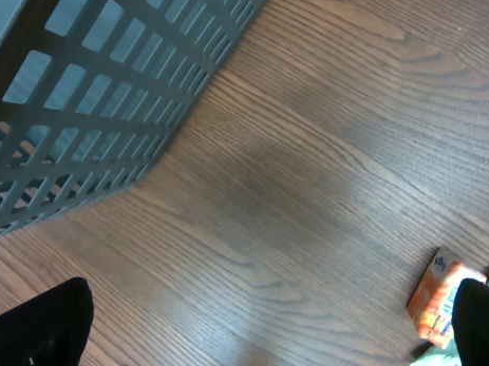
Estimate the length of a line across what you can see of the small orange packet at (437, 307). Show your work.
Actual size ≈ 7.4 cm
Edge pixels: (420, 337), (462, 264)
Size in the image = √((462 - 420)² + (337 - 264)²) = 84 px
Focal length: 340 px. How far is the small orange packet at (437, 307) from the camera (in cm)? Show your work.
Distance = focal length · actual size / size in the image = 340 · 7.4 / 84 = 30.0 cm
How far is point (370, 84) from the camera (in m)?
0.346
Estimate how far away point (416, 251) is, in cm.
34.4
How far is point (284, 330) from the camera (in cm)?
37.1
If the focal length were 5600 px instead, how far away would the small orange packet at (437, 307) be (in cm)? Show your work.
Distance = focal length · actual size / size in the image = 5600 · 7.4 / 84 = 493.3 cm
